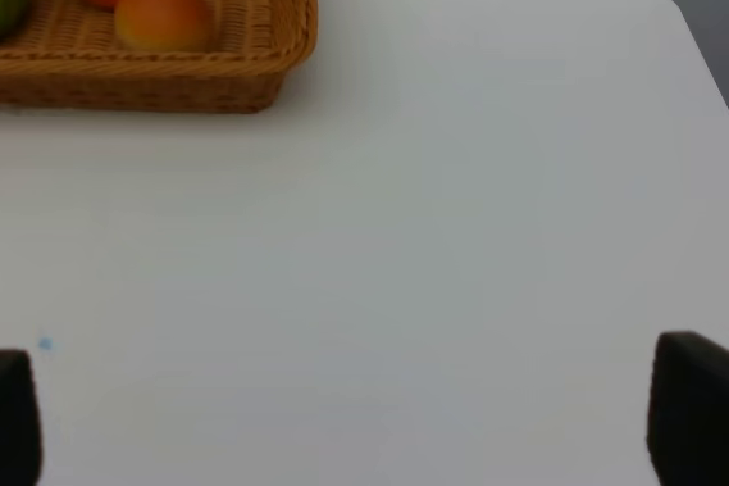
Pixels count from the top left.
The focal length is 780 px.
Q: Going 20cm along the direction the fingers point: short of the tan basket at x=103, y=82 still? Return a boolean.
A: True
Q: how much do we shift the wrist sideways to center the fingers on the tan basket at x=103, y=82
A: 12.9cm left
